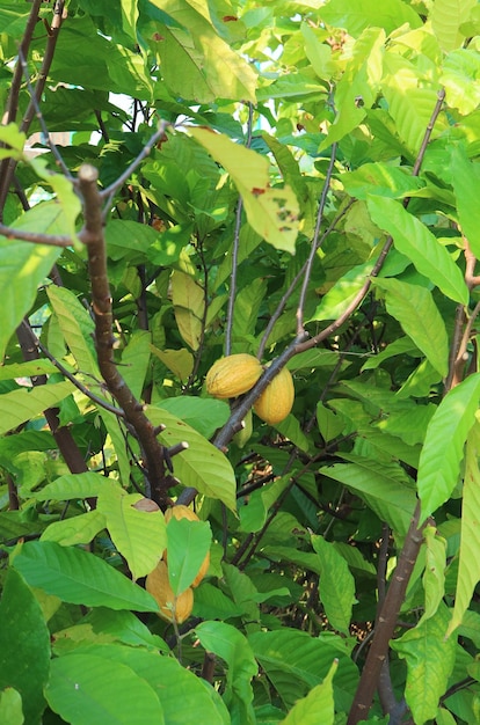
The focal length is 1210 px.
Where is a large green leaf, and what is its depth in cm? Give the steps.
Pixel: (79, 577)
Edges: (15, 555), (157, 606)
Apparent size = √((157 - 15)² + (606 - 555)²) = 151 px
Actual size ≈ 28.4 cm
Distance from the camera = focal length × actual size / apparent size = 1210 × 28.4 / 151 = 227.6 cm
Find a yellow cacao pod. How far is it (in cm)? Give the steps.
Pixel: (190, 517)
Edges: (177, 505), (201, 580)
Apparent size = √((201 - 177)² + (580 - 505)²) = 79 px
Actual size ≈ 16.3 cm
Distance from the camera = focal length × actual size / apparent size = 1210 × 16.3 / 79 = 249.7 cm
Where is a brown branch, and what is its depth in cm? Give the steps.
Pixel: (107, 334)
Edges: (81, 167), (162, 507)
Apparent size = √((162 - 81)² + (507 - 167)²) = 350 px
Actual size ≈ 54.6 cm
Distance from the camera = focal length × actual size / apparent size = 1210 × 54.6 / 350 = 188.8 cm
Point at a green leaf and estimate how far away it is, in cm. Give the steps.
Pixel: (167, 686)
Edges: (82, 647), (228, 723)
Apparent size = √((228 - 82)² + (723 - 647)²) = 165 px
Actual size ≈ 27.2 cm
Distance from the camera = focal length × actual size / apparent size = 1210 × 27.2 / 165 = 199.5 cm
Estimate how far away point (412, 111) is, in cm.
270.1
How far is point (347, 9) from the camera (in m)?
2.977
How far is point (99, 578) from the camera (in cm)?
228.2
